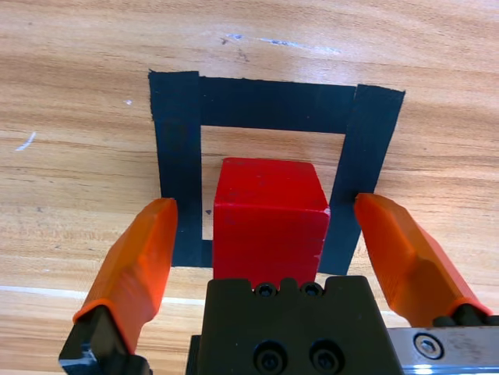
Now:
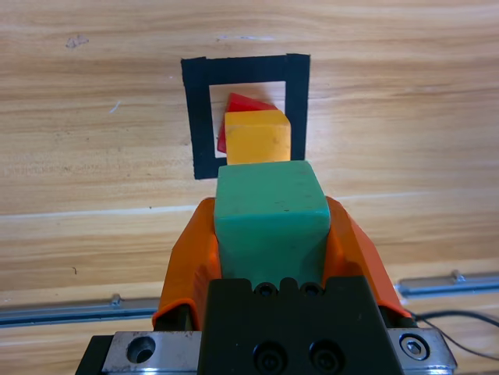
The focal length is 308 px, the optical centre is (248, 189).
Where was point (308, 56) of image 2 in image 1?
[400, 94]
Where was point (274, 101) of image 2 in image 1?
[317, 166]
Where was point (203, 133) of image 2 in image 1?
[184, 202]
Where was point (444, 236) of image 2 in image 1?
out of view
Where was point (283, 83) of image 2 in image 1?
[341, 137]
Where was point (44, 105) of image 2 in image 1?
out of view
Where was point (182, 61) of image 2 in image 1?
[152, 75]
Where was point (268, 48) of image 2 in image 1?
[324, 70]
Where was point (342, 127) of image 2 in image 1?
[429, 220]
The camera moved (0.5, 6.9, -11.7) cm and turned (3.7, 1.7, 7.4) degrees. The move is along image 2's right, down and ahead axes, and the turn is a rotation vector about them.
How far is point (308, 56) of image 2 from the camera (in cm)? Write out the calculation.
Match in image 1: (400, 94)
Lens distortion: small
With the camera's turn undone = (400, 94) rotated by (-3.7, -1.7, -7.4) degrees = (374, 99)
Shift in x = 374 - 308 = 66 px
Pixels from centre = 374 - 248 = 126 px
Depth = (focal length × move right - pixels from centre × move ahead) / shift = (308 × 0.5 - 126 × (-11.7)) / 66 = (154 - (-1474.2)) / 66 = 1628.2 / 66 = 24.7 cm
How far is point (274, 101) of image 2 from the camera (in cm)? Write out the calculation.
Match in image 1: (317, 166)
Lens distortion: small
With the camera's turn undone = (317, 166) rotated by (-3.7, -1.7, -7.4) degrees = (305, 178)
Shift in y = 178 - 101 = 77 px
Pixels from centre = 178 - 189 = -11 px
Depth = (focal length × move down - pixels from centre × move ahead) / shift = (308 × 6.9 - (-11) × (-11.7)) / 77 = (2125.2 - 128.7) / 77 = 1996.5 / 77 = 25.9 cm
